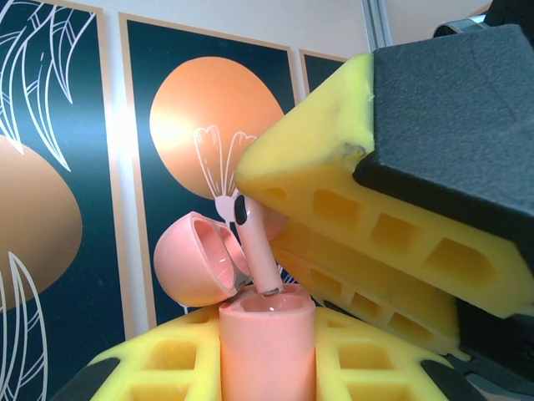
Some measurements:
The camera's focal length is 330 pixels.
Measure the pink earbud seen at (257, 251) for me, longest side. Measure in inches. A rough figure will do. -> 1 inch
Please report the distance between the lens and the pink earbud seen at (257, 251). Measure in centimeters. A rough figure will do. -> 8 centimeters
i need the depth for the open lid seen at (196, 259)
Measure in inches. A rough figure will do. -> 3 inches
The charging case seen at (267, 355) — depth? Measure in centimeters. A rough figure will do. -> 6 centimeters
